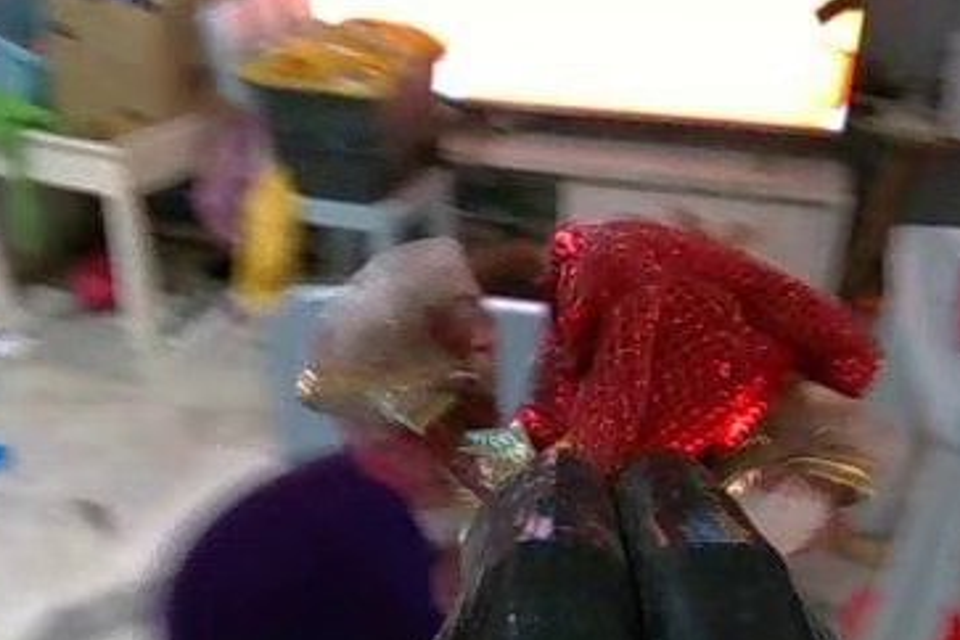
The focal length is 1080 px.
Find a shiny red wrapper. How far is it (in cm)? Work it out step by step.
Position in the image: (686, 339)
Opposite edges: (550, 328), (867, 390)
Span in the image = sqrt((867 - 550)^2 + (390 - 328)^2) = 323 px
Real span: about 3.7 cm
Depth = focal length * real span / span in the image = 1080 * 3.7 / 323 = 12.4 cm
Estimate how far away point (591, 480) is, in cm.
9.0
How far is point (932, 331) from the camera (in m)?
1.103
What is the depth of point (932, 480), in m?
1.026
